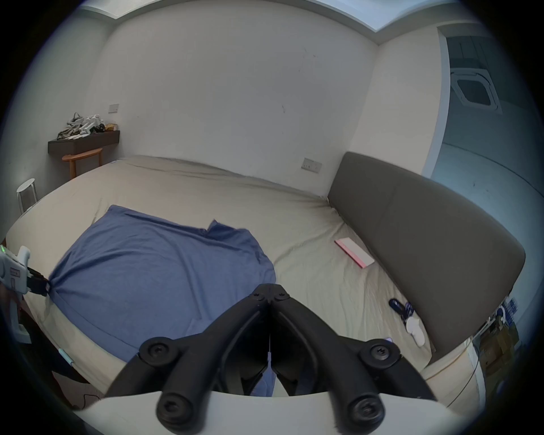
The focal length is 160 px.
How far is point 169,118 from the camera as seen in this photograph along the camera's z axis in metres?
1.044

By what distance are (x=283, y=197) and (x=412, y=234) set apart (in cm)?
83.7

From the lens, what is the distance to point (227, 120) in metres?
1.125

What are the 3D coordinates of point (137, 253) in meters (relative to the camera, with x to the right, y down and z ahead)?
(-0.404, 0.109, 0.364)

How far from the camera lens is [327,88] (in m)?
1.027

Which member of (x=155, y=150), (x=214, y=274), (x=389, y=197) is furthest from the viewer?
(x=155, y=150)

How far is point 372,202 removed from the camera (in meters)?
0.860

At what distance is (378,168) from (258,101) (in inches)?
40.20

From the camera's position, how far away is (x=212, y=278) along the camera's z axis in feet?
1.321

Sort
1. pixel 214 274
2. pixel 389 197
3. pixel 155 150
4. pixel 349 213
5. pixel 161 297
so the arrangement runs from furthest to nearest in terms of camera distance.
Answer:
pixel 155 150, pixel 349 213, pixel 389 197, pixel 214 274, pixel 161 297

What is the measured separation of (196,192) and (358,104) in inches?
59.73

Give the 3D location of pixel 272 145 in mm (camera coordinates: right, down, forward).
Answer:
(8, -607, 1257)

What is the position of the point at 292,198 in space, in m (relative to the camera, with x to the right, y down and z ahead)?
(0.147, -0.137, 1.162)

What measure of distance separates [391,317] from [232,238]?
0.664 meters

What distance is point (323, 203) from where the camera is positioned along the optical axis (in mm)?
1311

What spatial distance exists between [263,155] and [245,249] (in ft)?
3.241

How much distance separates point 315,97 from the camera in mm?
1069

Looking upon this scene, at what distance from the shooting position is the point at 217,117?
110.4 cm

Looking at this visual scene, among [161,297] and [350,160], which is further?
[350,160]

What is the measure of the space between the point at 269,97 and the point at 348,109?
701mm

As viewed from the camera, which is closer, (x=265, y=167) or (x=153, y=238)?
(x=153, y=238)

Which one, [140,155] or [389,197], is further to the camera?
[140,155]

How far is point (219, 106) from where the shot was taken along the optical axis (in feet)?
3.489
